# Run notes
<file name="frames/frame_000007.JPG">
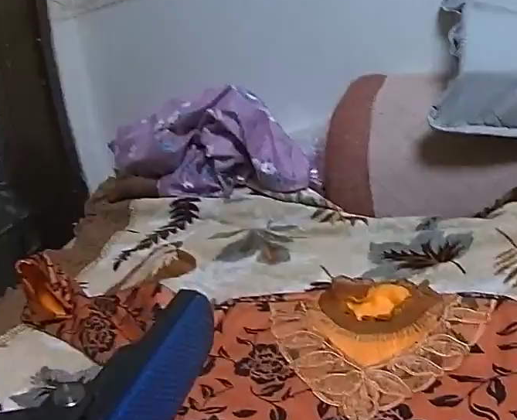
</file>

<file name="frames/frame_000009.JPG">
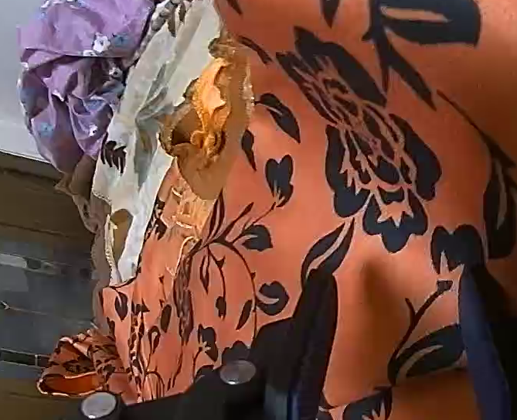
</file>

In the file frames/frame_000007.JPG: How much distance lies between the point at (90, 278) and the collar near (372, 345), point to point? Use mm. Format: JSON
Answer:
{"estimate_mm": 504}
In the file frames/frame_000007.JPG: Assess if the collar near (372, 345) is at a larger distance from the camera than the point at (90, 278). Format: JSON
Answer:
{"estimate": false}
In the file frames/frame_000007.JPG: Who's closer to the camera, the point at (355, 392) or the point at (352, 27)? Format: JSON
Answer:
{"estimate": "point at (355, 392)"}
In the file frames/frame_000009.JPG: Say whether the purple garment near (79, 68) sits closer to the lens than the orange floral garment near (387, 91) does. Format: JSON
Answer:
{"estimate": false}
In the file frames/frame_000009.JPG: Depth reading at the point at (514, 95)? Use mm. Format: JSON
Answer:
{"estimate_mm": 67}
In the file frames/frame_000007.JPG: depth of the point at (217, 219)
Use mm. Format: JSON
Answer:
{"estimate_mm": 856}
